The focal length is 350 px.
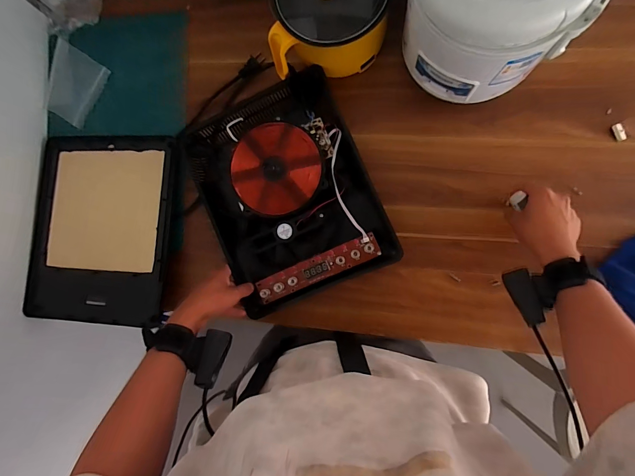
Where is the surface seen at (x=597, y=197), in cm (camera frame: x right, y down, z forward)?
(45.2, -6.6, 55.7)

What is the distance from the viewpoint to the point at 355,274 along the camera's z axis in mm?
576

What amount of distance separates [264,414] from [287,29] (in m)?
0.495

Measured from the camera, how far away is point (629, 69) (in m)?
0.540

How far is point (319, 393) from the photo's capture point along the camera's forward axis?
0.352m

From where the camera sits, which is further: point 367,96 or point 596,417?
point 367,96

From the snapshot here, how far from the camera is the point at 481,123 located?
56.6 cm

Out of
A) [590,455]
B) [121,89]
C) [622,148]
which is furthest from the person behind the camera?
[121,89]

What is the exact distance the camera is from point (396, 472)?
0.869 ft

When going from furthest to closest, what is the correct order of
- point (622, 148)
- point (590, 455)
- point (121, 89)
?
point (121, 89)
point (622, 148)
point (590, 455)

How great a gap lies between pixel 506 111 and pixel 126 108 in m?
0.687

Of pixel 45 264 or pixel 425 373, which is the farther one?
pixel 45 264

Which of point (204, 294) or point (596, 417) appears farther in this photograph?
point (204, 294)

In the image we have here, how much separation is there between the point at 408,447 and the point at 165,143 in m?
0.606

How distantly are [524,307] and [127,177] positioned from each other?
68.4 centimetres

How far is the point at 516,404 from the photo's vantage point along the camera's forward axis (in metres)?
1.263

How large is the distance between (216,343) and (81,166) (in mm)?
475

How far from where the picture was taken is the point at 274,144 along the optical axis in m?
0.567

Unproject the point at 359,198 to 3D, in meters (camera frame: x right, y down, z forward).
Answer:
(0.073, -0.067, 0.595)

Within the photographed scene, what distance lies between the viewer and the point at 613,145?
1.792ft

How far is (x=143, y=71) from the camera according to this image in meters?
0.677

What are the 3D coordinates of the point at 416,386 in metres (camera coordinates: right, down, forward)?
(0.105, 0.158, 0.367)

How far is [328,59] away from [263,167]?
0.204 m
